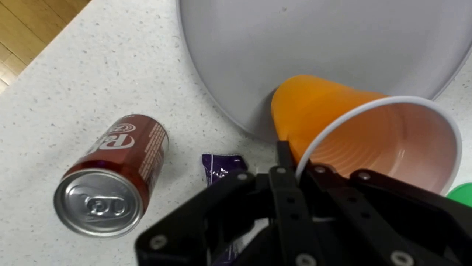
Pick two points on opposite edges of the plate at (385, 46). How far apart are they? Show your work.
True size ≈ 24.1 cm
Edge pixels: (196, 70), (458, 70)
Size in the image = 458 − 196 = 262 px
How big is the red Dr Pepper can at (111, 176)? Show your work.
True size ≈ 10.7 cm
Edge pixels: (83, 234), (143, 115)
Size in the image = √((143 − 83)² + (234 − 115)²) = 133 px
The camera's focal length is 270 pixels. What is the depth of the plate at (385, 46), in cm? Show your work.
Depth = focal length × true size / size in the image = 270 × 24.1 / 262 = 24.8 cm
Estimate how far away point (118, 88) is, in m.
0.247
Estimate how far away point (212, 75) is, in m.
0.239
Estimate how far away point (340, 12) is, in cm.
23.5
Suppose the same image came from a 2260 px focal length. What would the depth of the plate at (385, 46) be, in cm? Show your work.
Depth = focal length × true size / size in the image = 2260 × 24.1 / 262 = 207.9 cm
